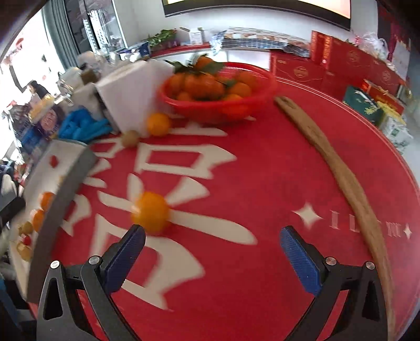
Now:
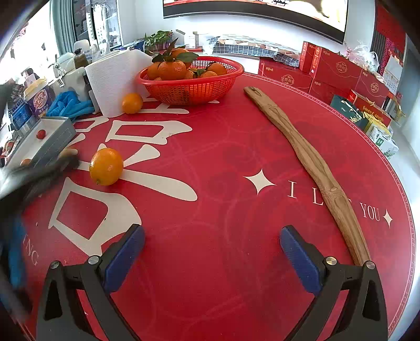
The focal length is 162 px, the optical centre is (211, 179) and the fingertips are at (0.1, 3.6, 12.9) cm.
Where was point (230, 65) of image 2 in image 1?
[258, 73]
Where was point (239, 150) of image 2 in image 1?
[284, 180]
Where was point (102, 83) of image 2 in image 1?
[119, 102]
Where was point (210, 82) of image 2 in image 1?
[250, 103]
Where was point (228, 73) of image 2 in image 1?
[263, 86]
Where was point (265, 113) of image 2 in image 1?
[303, 131]
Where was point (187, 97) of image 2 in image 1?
[223, 118]
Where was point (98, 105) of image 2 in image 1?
[116, 125]
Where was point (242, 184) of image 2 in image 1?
[293, 220]
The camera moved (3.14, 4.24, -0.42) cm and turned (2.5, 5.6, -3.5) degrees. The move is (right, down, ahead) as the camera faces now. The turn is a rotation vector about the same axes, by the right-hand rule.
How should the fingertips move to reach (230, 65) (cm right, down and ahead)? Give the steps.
Match in image 1: (258, 73)
Lens distortion: too large to triangulate
Depth ≈ 22.8 cm
Right of the camera ≈ 3.3 cm
Down from the camera ≈ -19.6 cm
From the fingertips = (right, down, depth) − fingertips = (3.3, -19.6, 22.8) − (0.1, 3.6, 12.9) = (3.2, -23.2, 9.9) cm
Between the fingers? no
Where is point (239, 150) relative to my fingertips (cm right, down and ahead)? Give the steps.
Match in image 1: (284, 180)
Lens distortion: small
Corrected for the turn = (284, 180) rotated by (-2.5, -5.6, 3.5) degrees = (265, 191)
Disparity in y = 191 − 150 = 41 px
Pixels from centre = 191 − 179 = 12 px
Depth = (focal length × move down − pixels from centre × move ahead) ÷ disparity = (162 × 4.24 − 12 × (-0.42)) ÷ 41 = (686.88 − (-5.04)) ÷ 41 = 691.92 ÷ 41 = 16.9 cm
Right of the camera = (x − centre x) × depth ÷ focal length = (239 − 211) × 16.9 ÷ 162 = 2.9 cm
Down from the camera = (y − centre y) × depth ÷ focal length = (150 − 179) × 16.9 ÷ 162 = -3.0 cm
From the fingertips = (right, down, depth) − fingertips = (2.9, -3.0, 16.9) − (0.1, 3.6, 12.9) = (2.8, -6.6, 4.0) cm
Between the fingers? no
